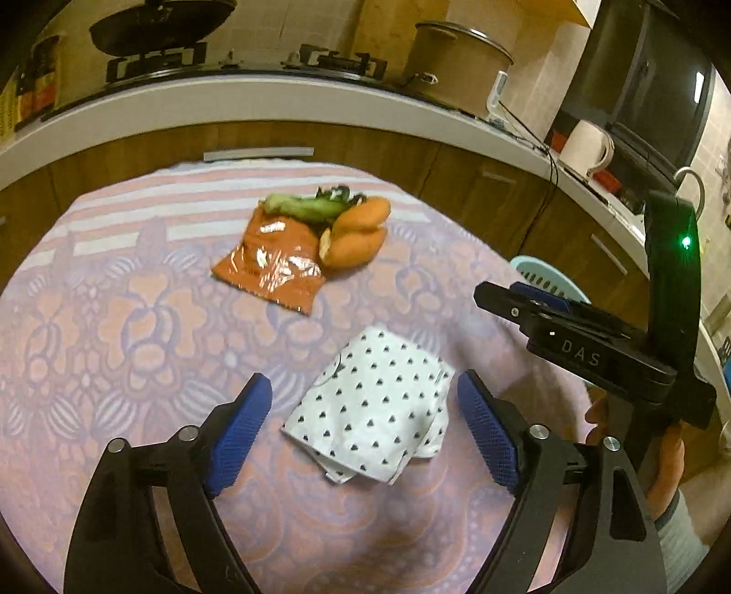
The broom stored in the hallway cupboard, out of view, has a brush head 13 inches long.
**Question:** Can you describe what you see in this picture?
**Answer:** A gripper with blue pads reaches over a kitchen table with a patterned tablecloth, where a white patterned cloth, a shiny orange packet and some orange and green items lie, while a second, hand-held gripper is visible on the right.

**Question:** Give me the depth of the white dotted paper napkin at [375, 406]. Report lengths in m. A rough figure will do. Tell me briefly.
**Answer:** About 0.13 meters.

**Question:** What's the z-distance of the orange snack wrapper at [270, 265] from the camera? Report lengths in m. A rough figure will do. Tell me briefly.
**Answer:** The camera is 0.18 meters from the orange snack wrapper at [270, 265].

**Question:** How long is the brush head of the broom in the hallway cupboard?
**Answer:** The broom's brush head is 13 inches long.

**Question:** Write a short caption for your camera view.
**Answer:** Two grippers at a kitchen table covered with a floral cloth.

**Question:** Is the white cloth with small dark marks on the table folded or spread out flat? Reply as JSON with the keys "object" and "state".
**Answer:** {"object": "white cloth", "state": "folded"}

